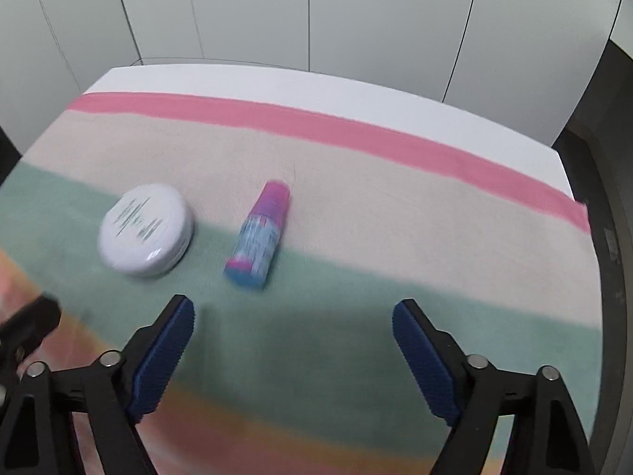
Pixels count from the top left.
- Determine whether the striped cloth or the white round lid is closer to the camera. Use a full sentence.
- Of the striped cloth and the white round lid, the camera is closer to the striped cloth.
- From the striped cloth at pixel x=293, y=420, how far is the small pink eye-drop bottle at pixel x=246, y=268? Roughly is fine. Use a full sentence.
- The real-world distance between the striped cloth at pixel x=293, y=420 and the small pink eye-drop bottle at pixel x=246, y=268 is approximately 3 in.
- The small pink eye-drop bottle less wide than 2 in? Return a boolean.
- True
